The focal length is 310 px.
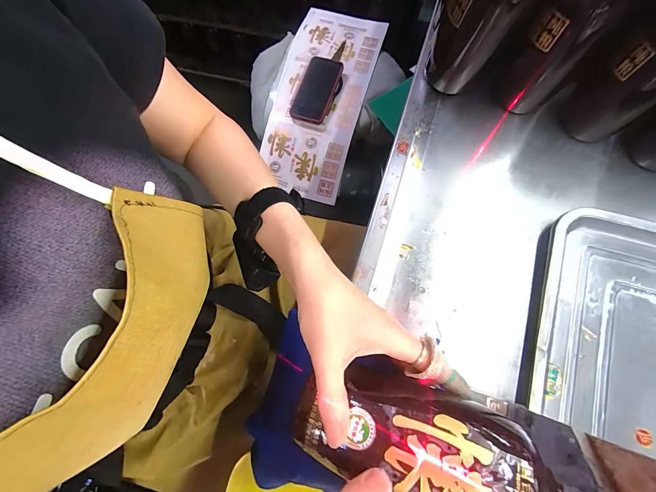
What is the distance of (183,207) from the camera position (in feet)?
0.718

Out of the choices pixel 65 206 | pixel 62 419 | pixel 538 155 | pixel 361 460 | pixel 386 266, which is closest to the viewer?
pixel 62 419

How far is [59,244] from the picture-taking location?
6.72 inches

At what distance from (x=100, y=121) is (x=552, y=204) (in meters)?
0.462

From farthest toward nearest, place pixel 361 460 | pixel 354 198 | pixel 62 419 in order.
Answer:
pixel 354 198
pixel 361 460
pixel 62 419

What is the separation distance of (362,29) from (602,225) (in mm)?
719

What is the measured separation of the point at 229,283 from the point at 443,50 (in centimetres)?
46.8

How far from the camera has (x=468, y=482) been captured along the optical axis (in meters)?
0.197

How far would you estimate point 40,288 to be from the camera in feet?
0.528

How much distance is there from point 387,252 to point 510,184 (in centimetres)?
18.7

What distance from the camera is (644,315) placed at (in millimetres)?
346

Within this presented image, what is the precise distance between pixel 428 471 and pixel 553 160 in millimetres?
397

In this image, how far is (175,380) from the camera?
332mm

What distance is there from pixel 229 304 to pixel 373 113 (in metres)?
0.572

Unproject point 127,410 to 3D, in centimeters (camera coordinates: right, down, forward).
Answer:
(-12.5, 10.2, 19.5)

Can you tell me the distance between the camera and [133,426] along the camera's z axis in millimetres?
212

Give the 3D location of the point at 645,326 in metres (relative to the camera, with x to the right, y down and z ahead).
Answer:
(0.349, 0.089, 0.345)

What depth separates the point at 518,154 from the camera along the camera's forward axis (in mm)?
411

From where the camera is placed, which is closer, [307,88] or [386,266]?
[386,266]

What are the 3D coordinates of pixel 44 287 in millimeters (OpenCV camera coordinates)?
(-147, 21, 163)

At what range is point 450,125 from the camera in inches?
16.98

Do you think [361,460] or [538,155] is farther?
[538,155]
